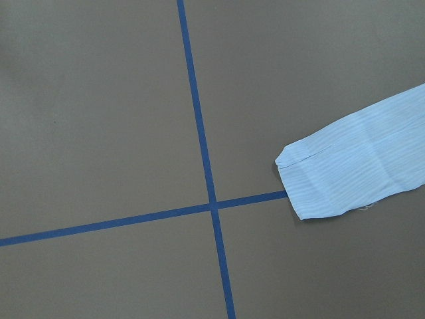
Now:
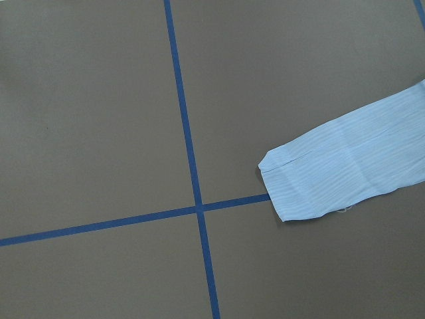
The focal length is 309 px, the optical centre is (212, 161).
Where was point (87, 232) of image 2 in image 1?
[98, 230]
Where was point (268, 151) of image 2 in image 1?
[285, 146]
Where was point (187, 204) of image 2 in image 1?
[201, 201]
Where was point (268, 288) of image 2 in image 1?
[286, 288]
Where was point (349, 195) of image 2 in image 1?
[371, 192]
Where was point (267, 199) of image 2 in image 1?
[285, 196]
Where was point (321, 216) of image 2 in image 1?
[341, 214]
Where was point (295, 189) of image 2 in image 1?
[313, 185]
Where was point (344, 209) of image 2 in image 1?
[366, 207]
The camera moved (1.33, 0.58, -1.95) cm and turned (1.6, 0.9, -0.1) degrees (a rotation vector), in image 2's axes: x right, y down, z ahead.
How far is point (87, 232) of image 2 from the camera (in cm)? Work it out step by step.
In image 1: (98, 230)
Lens distortion: small
Corrected for the turn = (98, 230) rotated by (-1.6, -0.9, 0.1) degrees = (92, 239)
Parallax in y = 239 - 232 = 7 px, too small to triangulate
Depth by eye: about 43.9 cm
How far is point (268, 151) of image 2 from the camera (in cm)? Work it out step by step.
In image 1: (285, 146)
Lens distortion: small
Corrected for the turn = (285, 146) rotated by (-1.6, -0.9, 0.1) degrees = (280, 155)
Parallax in x = 280 - 268 = 12 px
Pixels from centre = 280 - 212 = 68 px
Depth = (focal length * move right - pixels from centre * move ahead) / parallax = (309 * 1.33 - 68 * (-1.95)) / 12 = (410.97 - (-132.6)) / 12 = 543.57 / 12 = 45.3 cm
